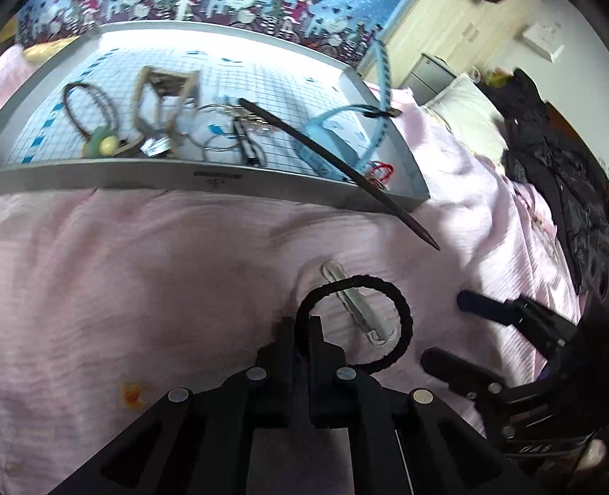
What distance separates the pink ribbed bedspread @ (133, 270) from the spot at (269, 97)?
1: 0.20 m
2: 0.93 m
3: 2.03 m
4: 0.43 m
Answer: 1
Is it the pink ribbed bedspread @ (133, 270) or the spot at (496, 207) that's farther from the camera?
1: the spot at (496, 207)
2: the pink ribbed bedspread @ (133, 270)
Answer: 1
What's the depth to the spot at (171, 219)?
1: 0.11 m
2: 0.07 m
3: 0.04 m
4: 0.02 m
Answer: 1
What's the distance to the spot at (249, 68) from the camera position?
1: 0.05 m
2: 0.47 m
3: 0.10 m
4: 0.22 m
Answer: 4
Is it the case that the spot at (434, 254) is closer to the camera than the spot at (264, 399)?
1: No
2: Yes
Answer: 1
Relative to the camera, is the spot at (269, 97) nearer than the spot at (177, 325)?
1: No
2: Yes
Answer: 1
